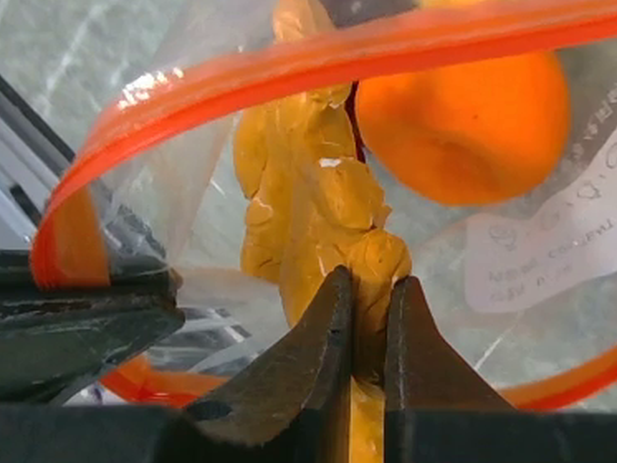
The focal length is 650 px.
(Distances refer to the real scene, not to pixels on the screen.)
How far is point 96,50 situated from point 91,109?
4.6 cm

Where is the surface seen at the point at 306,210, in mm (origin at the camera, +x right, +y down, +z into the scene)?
(0, -5, 165)

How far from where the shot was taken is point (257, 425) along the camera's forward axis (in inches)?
2.64

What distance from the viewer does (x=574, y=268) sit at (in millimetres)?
295

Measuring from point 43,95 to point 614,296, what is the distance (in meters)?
0.450

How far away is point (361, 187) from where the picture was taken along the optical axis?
0.501 feet

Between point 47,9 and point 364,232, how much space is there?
439 mm

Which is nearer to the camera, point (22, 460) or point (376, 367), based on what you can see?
point (22, 460)

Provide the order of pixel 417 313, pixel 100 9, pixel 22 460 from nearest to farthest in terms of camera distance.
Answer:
pixel 22 460 → pixel 417 313 → pixel 100 9

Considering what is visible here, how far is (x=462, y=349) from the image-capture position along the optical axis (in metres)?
0.349

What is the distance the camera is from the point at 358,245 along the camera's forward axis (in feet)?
0.482

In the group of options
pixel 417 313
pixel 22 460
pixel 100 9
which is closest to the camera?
pixel 22 460

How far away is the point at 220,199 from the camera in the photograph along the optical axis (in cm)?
43.7

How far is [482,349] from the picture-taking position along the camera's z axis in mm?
341

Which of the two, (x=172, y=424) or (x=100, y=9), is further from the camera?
(x=100, y=9)

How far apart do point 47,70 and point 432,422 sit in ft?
1.797

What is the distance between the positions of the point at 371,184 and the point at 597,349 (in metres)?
0.200

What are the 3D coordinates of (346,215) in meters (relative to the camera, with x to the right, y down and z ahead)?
(0.009, -0.004, 0.149)

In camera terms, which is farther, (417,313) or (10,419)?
(417,313)

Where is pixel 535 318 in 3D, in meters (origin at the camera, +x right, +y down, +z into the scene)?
(0.113, 0.044, 0.315)

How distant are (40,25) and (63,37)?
0.096ft

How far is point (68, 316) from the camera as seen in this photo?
132mm

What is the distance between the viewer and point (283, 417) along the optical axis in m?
0.071
